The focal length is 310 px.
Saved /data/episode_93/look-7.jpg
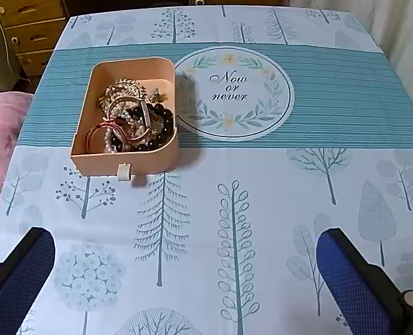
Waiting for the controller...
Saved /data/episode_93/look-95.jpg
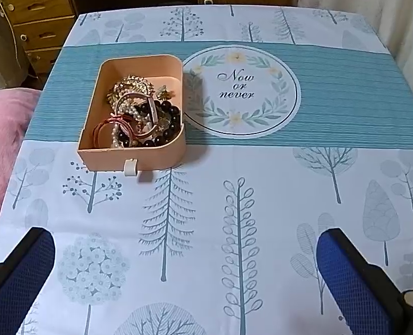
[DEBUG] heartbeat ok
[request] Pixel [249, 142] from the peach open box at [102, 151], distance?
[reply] The distance is about 7.6 in.
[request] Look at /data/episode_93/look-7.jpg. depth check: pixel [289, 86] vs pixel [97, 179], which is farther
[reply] Pixel [289, 86] is deeper.
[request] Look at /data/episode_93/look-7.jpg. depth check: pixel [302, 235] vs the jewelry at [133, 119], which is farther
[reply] The jewelry at [133, 119].
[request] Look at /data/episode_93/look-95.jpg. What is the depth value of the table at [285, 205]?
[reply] I'd say 14.6 in.
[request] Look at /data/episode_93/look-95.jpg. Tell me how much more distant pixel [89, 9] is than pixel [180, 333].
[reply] My estimate is 31.2 in.
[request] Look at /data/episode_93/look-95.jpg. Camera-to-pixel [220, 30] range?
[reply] About 21.8 in.
